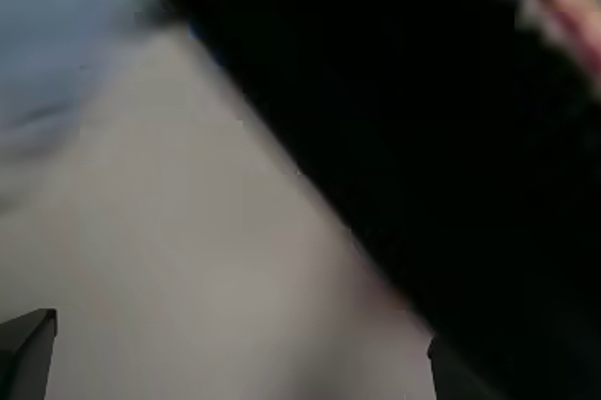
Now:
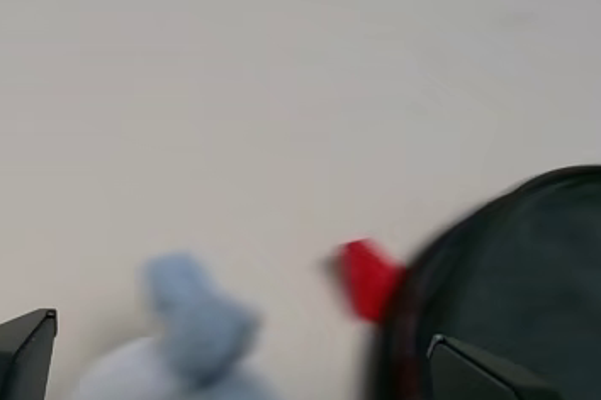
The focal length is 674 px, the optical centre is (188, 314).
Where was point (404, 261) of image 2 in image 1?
moved
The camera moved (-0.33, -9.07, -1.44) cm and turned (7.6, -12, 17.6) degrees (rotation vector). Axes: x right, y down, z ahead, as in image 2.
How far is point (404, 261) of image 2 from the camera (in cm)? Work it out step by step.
Match in image 1: it moved, so can't triangulate
Depth by eye ~ 23.4 cm
